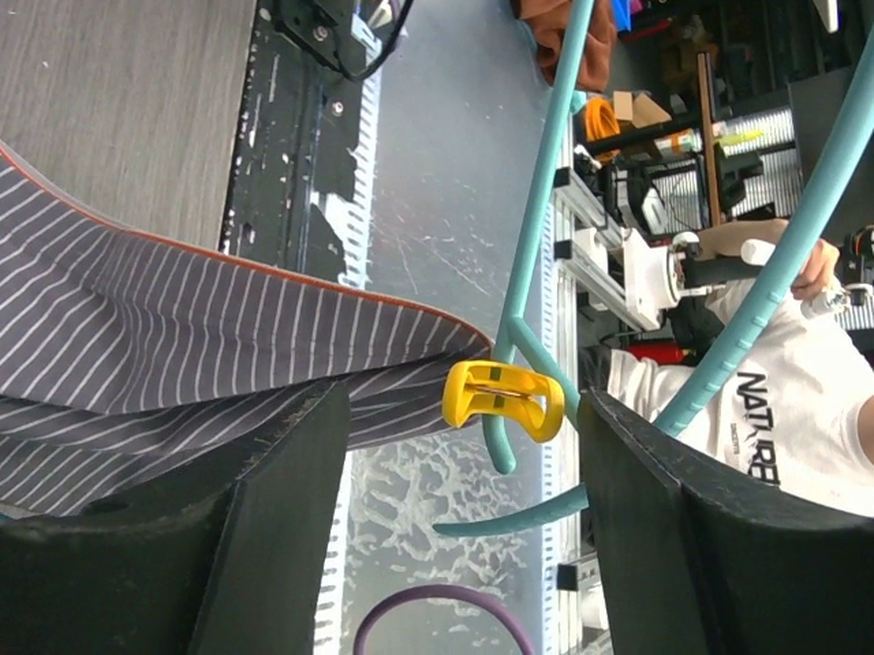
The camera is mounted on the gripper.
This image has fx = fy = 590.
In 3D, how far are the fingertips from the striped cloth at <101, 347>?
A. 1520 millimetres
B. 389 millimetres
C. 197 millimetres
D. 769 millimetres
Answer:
C
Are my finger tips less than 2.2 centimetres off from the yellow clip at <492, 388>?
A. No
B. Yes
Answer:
B
